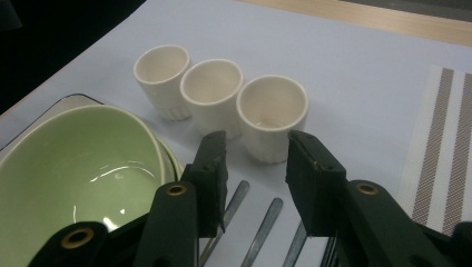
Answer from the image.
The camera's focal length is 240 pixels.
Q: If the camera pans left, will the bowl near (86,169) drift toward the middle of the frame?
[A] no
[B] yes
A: B
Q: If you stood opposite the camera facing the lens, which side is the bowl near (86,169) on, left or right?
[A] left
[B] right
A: B
